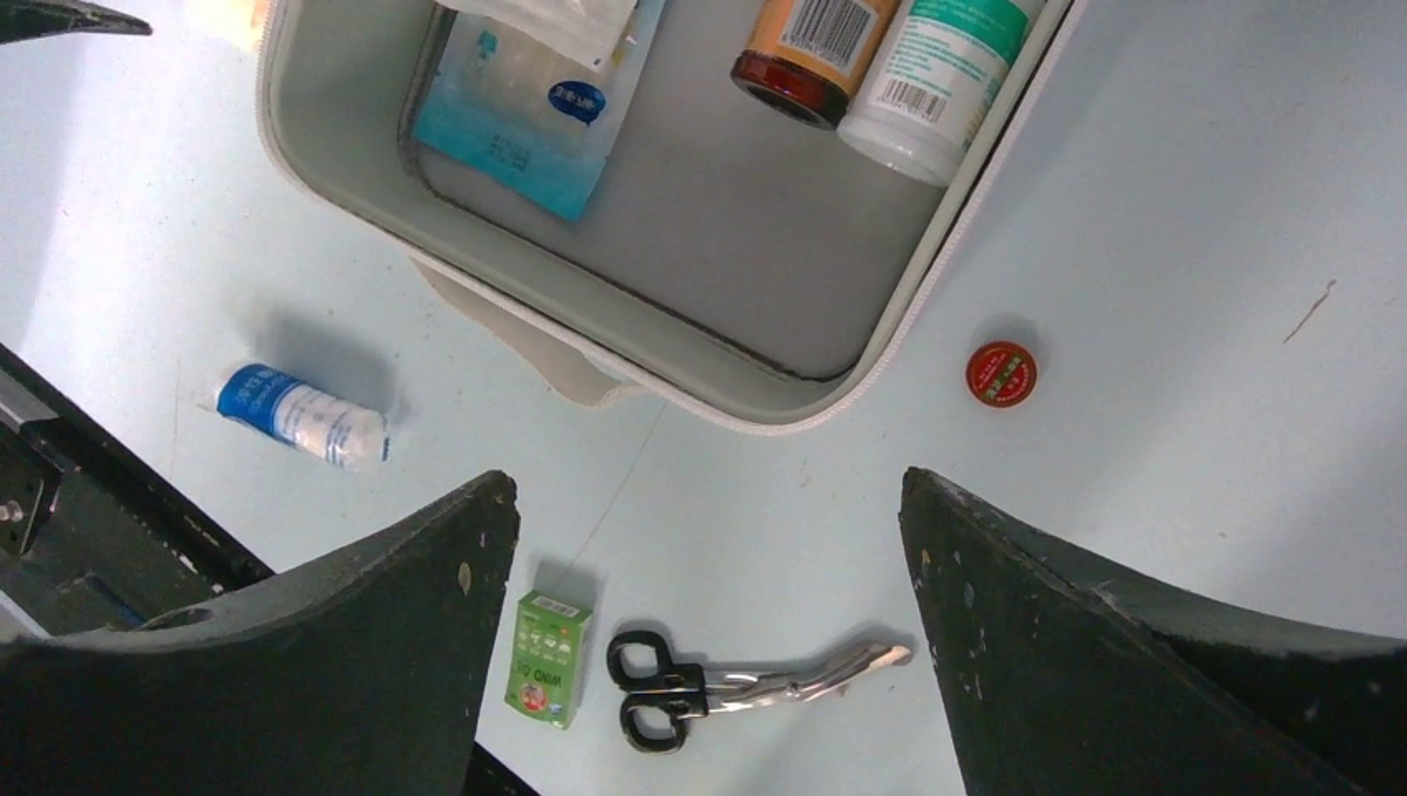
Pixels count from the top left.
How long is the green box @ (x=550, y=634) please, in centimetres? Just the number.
6.2
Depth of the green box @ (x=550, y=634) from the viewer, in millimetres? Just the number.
341
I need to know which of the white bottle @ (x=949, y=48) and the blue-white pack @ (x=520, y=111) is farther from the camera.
blue-white pack
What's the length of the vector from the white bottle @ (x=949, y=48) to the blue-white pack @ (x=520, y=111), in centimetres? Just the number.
18.1
